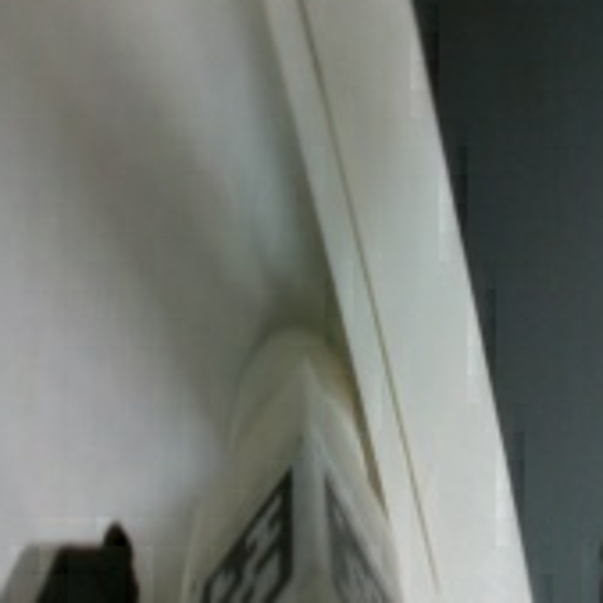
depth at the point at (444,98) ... 14.5 centimeters
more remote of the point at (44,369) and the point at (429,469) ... the point at (44,369)
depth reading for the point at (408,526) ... 13.1 centimeters
